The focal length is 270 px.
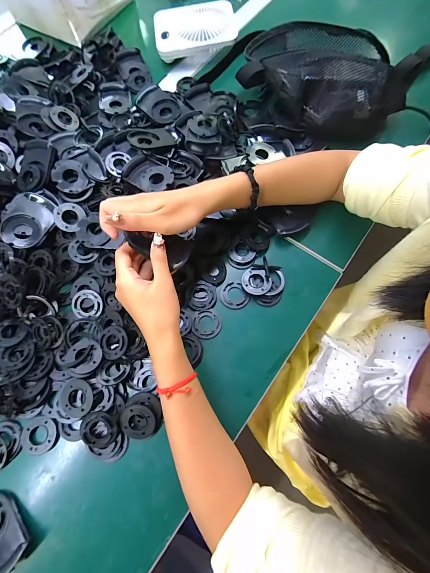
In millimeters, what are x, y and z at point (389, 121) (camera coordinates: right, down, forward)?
(313, -295, 480)

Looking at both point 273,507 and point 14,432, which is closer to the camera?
point 273,507

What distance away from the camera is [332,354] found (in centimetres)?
46.4

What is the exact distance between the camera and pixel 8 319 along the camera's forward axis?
1.271ft

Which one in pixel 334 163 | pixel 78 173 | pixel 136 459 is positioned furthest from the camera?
pixel 78 173

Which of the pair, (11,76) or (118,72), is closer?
(11,76)

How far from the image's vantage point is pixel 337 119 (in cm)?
44.2

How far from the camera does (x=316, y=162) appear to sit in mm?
369

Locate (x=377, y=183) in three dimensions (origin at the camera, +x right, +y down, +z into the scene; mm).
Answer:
(202, -128, 333)

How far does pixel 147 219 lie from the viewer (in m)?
0.30

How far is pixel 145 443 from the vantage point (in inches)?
13.49

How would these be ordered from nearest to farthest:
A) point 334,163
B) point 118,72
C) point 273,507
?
point 273,507 < point 334,163 < point 118,72

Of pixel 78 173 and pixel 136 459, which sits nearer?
pixel 136 459

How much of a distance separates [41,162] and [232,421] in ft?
1.59

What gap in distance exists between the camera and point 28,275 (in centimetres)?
39.5

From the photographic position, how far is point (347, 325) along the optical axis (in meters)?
0.43

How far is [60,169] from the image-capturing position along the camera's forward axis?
1.377 feet

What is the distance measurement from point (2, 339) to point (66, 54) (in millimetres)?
616

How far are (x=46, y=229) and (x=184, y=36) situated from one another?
0.47 meters

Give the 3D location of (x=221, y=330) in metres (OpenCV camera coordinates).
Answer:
(0.009, 0.063, 0.385)

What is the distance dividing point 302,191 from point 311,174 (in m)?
0.03

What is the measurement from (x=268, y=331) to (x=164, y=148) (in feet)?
1.11

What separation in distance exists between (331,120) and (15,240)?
0.53 m
